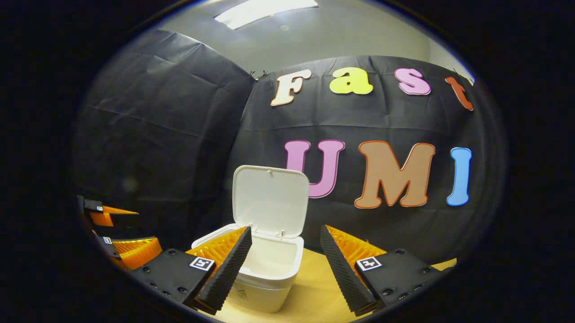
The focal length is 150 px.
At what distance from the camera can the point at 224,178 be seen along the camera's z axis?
1025mm

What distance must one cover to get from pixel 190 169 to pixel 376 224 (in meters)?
1.099

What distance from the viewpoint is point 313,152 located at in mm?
692

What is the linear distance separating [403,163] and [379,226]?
1.086 ft

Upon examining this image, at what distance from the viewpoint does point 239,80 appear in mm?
961

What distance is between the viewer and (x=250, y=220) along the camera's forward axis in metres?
0.403

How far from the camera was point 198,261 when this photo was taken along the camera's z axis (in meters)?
0.066

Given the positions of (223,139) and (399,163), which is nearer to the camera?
(399,163)

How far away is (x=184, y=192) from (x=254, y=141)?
0.614m

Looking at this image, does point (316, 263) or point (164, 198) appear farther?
point (164, 198)

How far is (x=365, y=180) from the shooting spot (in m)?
0.560

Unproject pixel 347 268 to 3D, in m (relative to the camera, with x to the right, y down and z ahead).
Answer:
(0.041, 0.067, 0.069)

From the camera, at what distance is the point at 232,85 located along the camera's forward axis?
3.007 ft

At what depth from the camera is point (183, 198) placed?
0.825 meters

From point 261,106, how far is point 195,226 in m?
1.102

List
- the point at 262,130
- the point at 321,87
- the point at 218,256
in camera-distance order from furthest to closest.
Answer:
the point at 262,130, the point at 321,87, the point at 218,256

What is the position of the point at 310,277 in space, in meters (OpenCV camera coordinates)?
(0.114, 0.477, 0.464)

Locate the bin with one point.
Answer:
[269,278]
